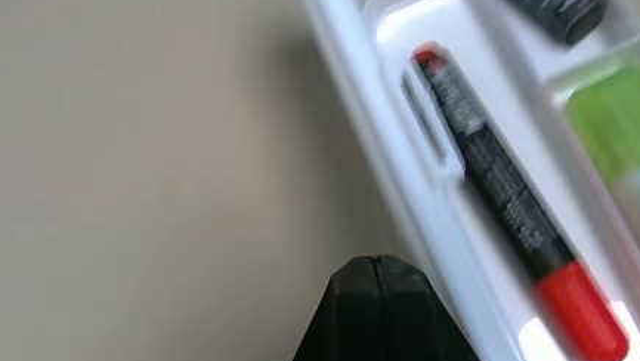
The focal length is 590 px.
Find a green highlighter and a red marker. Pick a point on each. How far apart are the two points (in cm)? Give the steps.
Green highlighter: pixel (636, 130), depth ≈ 20.4 cm
Red marker: pixel (577, 305), depth ≈ 18.5 cm
Difference in the image plane ≈ 6.7 cm
Depth difference = 20.4 - 18.5 = 1.9 cm
Straight-line distance = sqrt(difference in the image plane^2 + depth difference^2) = sqrt(6.7^2 + 1.9^2) = 7.0 cm
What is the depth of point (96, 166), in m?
0.240
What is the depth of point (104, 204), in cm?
23.5
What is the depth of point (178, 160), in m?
0.236
